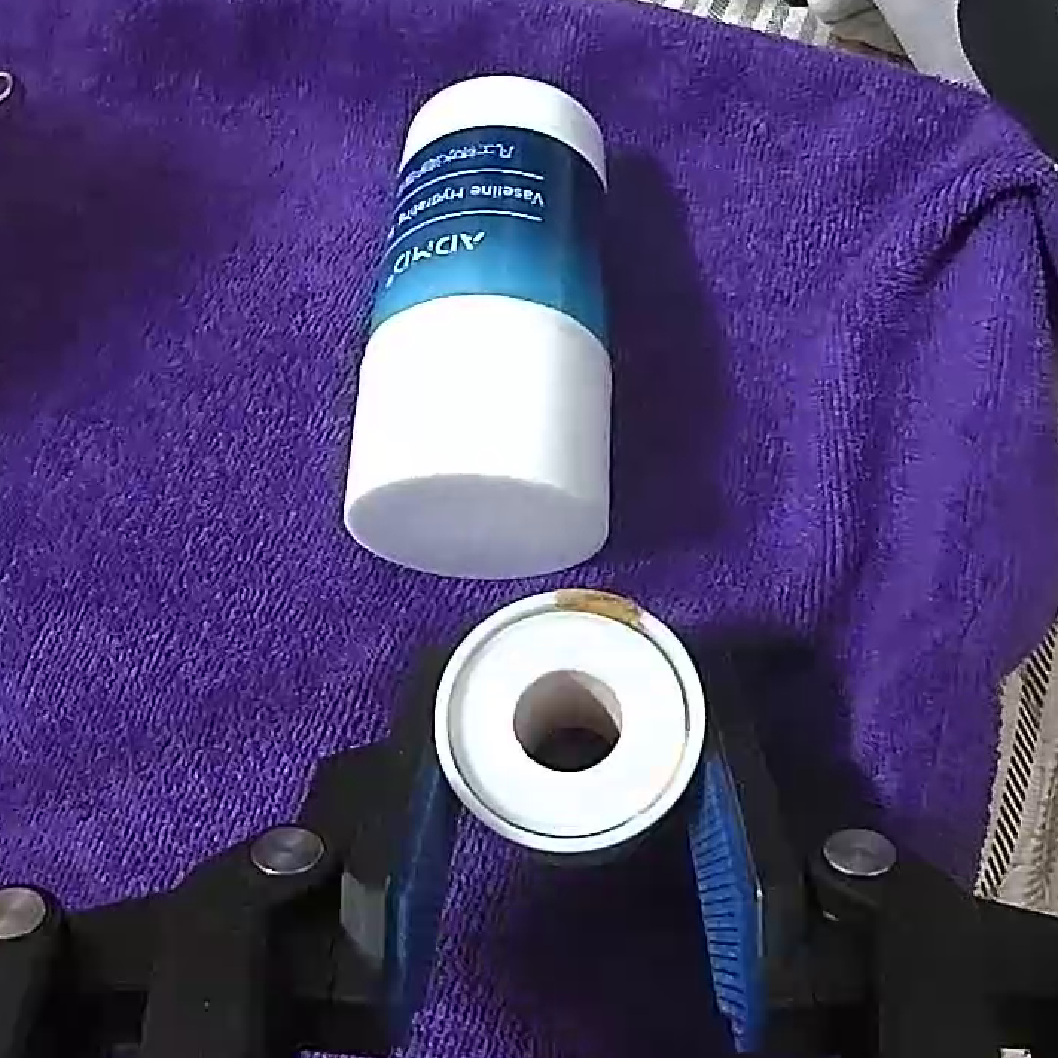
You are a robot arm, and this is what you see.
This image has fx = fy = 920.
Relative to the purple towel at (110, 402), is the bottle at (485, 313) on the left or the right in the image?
Right.
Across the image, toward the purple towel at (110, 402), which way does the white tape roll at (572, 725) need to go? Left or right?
Left.
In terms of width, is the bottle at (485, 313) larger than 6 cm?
Nope.
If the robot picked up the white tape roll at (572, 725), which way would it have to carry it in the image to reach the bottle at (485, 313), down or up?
Up.
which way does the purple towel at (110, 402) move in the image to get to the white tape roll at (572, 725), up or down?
Down.
